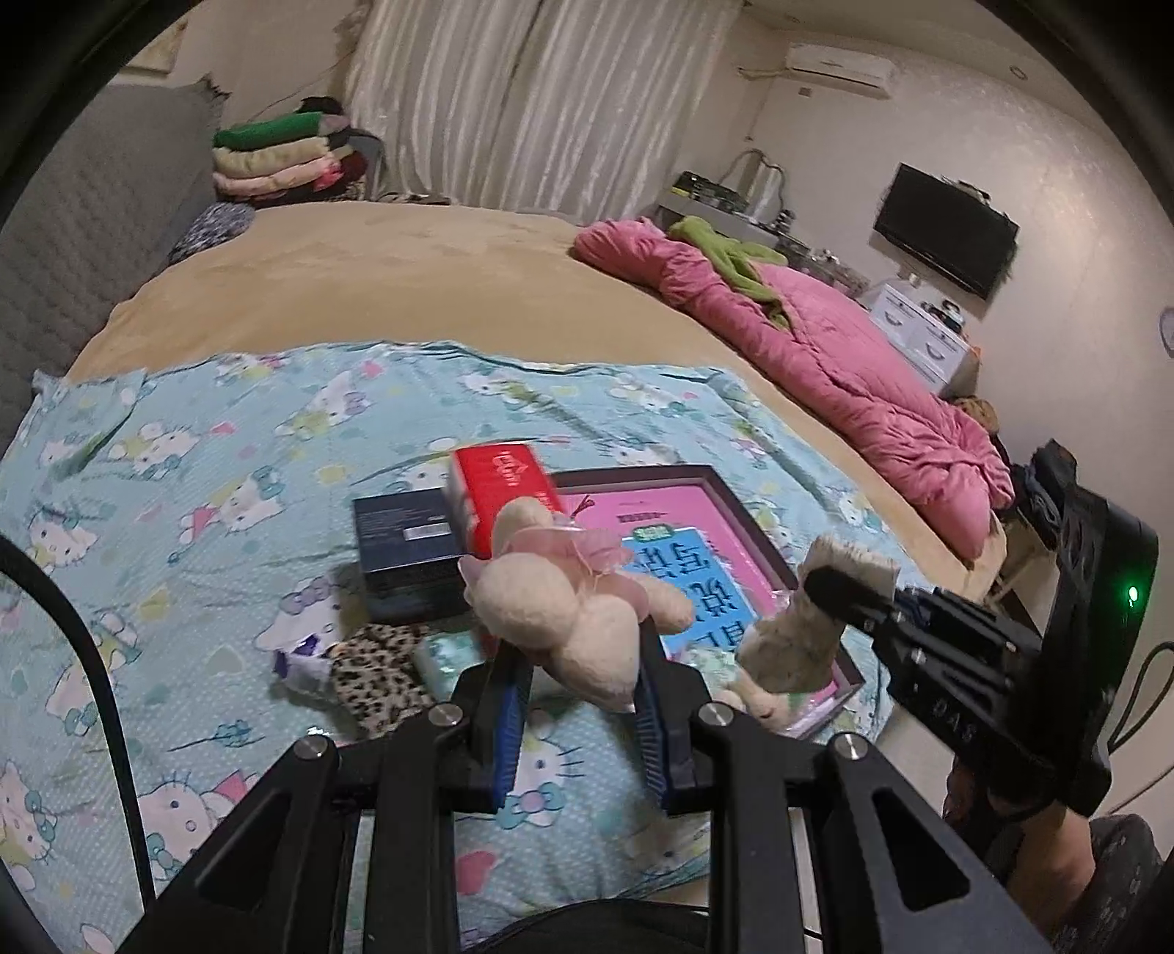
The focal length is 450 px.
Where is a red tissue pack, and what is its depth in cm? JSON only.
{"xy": [486, 475], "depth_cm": 32.8}
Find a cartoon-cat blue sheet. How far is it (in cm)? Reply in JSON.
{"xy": [258, 468], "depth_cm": 36.0}
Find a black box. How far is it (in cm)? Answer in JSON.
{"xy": [409, 544], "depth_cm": 29.2}
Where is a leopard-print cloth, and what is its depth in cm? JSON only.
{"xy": [376, 684], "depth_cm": 23.8}
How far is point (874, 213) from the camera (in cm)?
175.8
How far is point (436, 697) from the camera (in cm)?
24.4
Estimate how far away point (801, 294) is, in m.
1.045
